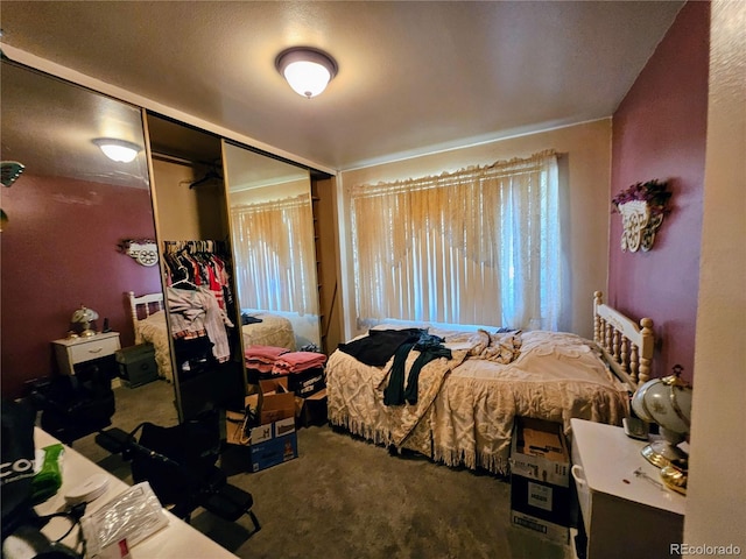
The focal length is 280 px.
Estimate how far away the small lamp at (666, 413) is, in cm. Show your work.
Opposite edges: (657, 378), (675, 460)
Physical span: about 30.7 cm
Span in pixels = sqrt((675 - 657)^2 + (460 - 378)^2) = 84 px
Depth = focal length * physical span / span in pixels = 280 * 30.7 / 84 = 102.3 cm
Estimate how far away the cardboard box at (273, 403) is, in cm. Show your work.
Opposite edges: (276, 377), (276, 421)
Physical span: about 32.4 cm
Span in pixels = 421 - 377 = 44 px
Depth = focal length * physical span / span in pixels = 280 * 32.4 / 44 = 206.2 cm
